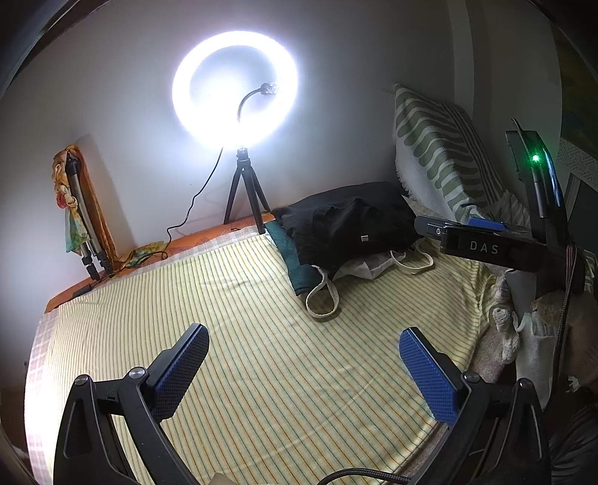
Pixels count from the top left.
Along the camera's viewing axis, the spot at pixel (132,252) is 472 millimetres out.
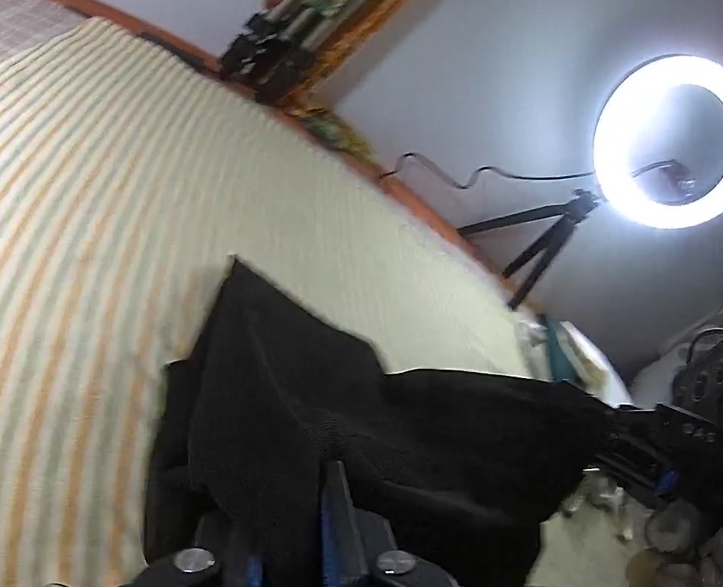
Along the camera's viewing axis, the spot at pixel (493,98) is 501 millimetres out.
